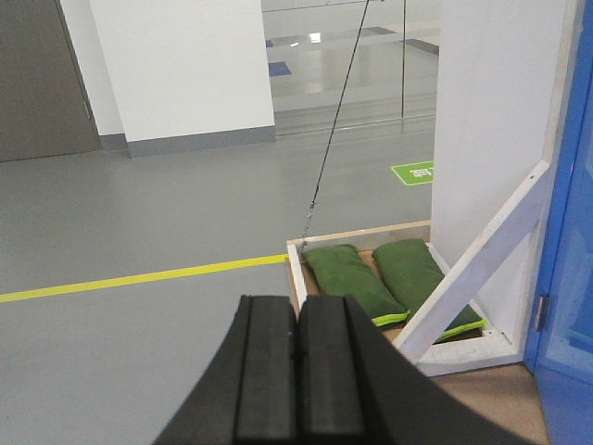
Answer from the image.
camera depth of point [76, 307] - 1.66 metres
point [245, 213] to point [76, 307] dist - 0.83 metres
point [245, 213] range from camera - 2.18 metres
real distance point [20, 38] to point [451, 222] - 2.85 metres
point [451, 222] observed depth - 1.50 metres
